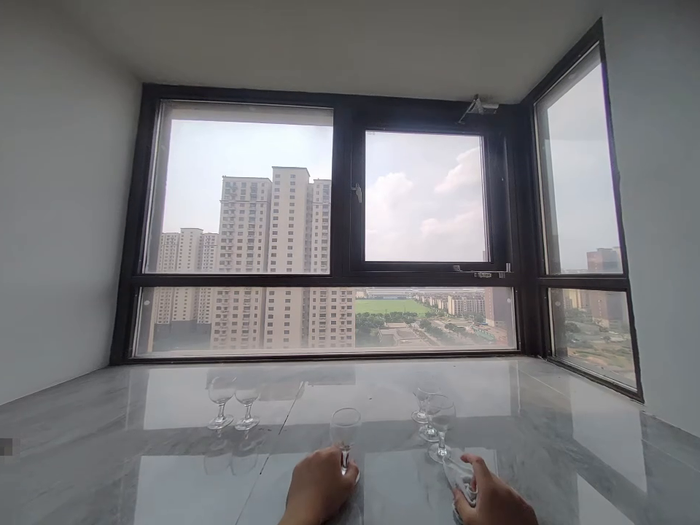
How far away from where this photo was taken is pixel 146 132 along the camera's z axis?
3.429 feet

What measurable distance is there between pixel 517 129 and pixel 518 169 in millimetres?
244

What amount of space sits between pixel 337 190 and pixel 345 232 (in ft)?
0.81

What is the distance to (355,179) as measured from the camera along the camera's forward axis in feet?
3.47

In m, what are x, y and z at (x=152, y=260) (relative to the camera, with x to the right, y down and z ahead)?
(-0.913, -0.009, 1.148)

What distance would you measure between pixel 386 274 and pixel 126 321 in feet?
3.87

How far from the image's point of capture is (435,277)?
1035mm

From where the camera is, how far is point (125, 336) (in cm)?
108.9

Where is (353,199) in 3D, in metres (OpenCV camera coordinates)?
(0.022, -0.379, 1.030)

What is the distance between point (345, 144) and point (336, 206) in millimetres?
365

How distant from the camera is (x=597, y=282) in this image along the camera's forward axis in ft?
3.00

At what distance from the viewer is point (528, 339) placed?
0.96 meters

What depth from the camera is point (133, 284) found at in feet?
3.62

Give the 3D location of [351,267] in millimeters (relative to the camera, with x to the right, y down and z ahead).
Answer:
(13, 32, 1015)

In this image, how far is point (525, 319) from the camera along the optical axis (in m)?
0.97

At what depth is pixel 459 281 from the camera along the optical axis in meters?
1.01
